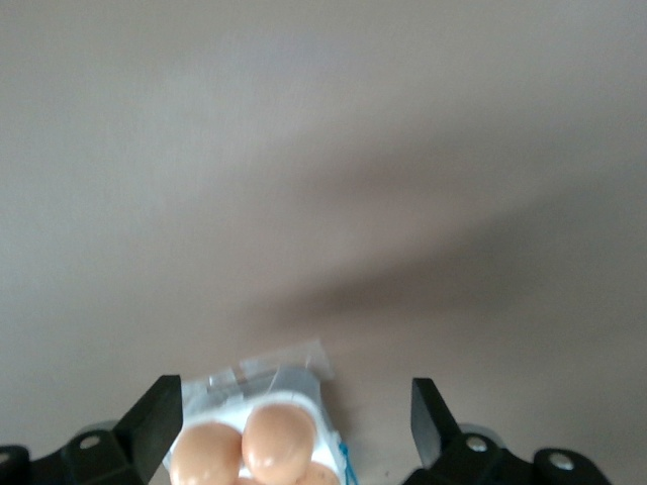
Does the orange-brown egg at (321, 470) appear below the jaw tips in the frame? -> Yes.
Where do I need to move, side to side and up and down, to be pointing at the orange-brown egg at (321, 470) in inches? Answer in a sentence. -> Move 0.4 inches right and 3.3 inches down.
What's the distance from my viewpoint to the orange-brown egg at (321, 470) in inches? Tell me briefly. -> Somewhere near 9.1 inches.
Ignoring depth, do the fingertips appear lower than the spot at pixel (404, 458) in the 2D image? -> No.
